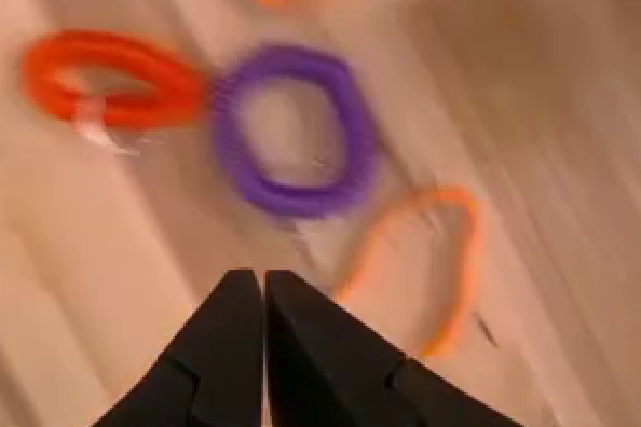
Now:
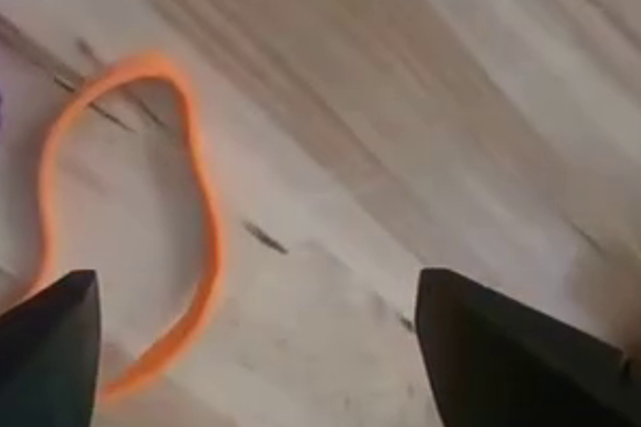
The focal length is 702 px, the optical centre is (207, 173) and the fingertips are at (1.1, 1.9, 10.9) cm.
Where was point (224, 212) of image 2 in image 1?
[466, 301]
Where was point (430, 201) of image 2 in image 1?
[616, 371]
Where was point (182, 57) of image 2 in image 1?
[483, 203]
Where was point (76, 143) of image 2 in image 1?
[399, 224]
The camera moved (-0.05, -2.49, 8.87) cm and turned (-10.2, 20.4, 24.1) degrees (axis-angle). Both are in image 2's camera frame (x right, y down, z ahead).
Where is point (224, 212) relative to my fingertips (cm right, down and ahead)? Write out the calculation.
Same point in image 1: (466, 301)
Lens distortion: small
Without the rotation = (466, 301) rotated by (10.2, -20.4, -24.1) degrees = (213, 115)
Parallax in y = 115 - 212 = -97 px
Pixels from centre = 115 - 173 = -58 px
Depth = (focal length * move down - pixels from centre * move ahead) / parallax = (702 * (-2.49) - (-58) * 8.87) / (-97) = (-1747.98 - (-514.46)) / (-97) = -1233.52 / (-97) = 12.7 cm
Right of the camera = (x - centre x) * depth / focal length = (224 - 207) * 12.7 / 702 = 0.3 cm
Down from the camera = (y - centre y) * depth / focal length = (212 - 173) * 12.7 / 702 = 0.7 cm
Offset = (right, down, depth) - fingertips = (0.3, 0.7, 12.7) - (1.1, 1.9, 10.9) = (-0.8, -1.2, 1.8) cm
Between the fingers? no
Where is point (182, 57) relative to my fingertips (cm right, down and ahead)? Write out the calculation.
Same point in image 1: (483, 203)
Lens distortion: small
Without the rotation = (483, 203) rotated by (10.2, -20.4, -24.1) degrees = (192, 22)
Parallax in y = 22 - 57 = -35 px
Pixels from centre = 22 - 173 = -151 px
Depth = (focal length * move down - pixels from centre * move ahead) / parallax = (702 * (-2.49) - (-151) * 8.87) / (-35) = (-1747.98 - (-1339.37)) / (-35) = -408.61 / (-35) = 11.7 cm
Right of the camera = (x - centre x) * depth / focal length = (182 - 207) * 11.7 / 702 = -0.4 cm
Down from the camera = (y - centre y) * depth / focal length = (57 - 173) * 11.7 / 702 = -1.9 cm
Offset = (right, down, depth) - fingertips = (-0.4, -1.9, 11.7) - (1.1, 1.9, 10.9) = (-1.5, -3.8, 0.8) cm
Between the fingers? no
